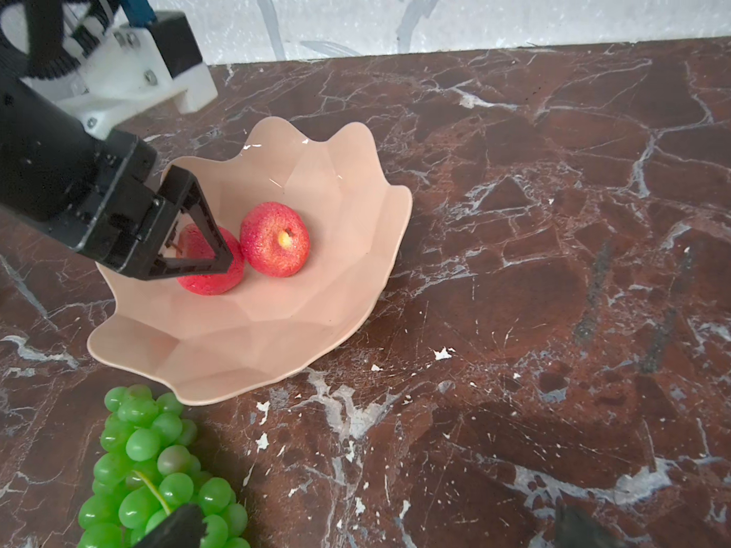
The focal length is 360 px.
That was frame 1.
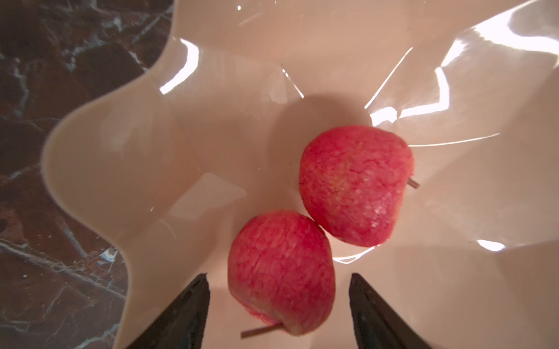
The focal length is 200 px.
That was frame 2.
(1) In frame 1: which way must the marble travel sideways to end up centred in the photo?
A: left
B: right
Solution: A
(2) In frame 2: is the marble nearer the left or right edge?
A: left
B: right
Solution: A
